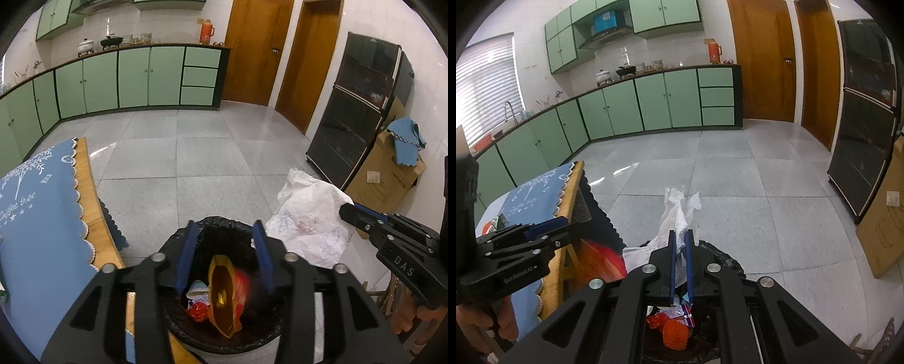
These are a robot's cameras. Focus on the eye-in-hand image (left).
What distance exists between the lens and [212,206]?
0.865m

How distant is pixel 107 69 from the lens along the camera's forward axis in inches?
46.66

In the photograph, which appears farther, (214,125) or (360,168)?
(214,125)

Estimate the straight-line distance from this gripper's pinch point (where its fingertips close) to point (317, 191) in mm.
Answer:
99

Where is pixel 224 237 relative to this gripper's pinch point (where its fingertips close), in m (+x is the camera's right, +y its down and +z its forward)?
(-0.004, 0.110, 0.315)

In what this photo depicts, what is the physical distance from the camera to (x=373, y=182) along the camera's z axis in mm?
767

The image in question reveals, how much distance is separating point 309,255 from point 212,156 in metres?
1.098

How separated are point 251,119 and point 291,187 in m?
1.899

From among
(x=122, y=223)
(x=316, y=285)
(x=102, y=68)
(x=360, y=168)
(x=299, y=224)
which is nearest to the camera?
(x=316, y=285)

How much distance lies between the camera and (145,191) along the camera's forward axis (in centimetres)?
85.0

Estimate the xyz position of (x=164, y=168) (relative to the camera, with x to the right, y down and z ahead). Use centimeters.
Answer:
(-37.5, -9.1, 101.5)

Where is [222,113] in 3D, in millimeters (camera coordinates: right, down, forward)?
(-36, -820, 1888)

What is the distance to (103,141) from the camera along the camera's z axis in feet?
3.741

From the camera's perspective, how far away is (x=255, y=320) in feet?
1.146

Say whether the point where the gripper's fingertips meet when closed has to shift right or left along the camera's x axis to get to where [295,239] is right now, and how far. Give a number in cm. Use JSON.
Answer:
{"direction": "right", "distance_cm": 6.5}

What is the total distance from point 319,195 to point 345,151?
3.693 ft

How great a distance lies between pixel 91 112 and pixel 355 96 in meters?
2.533

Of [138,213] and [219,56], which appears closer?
[138,213]

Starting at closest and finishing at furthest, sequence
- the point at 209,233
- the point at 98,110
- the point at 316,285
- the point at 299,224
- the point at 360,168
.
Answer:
the point at 316,285
the point at 299,224
the point at 209,233
the point at 360,168
the point at 98,110

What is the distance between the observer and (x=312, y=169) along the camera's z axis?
4.312 feet

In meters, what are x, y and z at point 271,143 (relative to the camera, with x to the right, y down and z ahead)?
(0.410, -0.362, 1.505)

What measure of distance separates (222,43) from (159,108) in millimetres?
1027

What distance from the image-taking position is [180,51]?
1.307 metres

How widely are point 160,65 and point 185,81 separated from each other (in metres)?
0.342

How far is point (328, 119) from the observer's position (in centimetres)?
106.4

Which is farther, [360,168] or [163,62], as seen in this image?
[163,62]

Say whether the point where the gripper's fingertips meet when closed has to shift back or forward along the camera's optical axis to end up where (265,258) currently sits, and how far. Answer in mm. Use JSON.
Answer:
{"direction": "back", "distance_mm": 45}
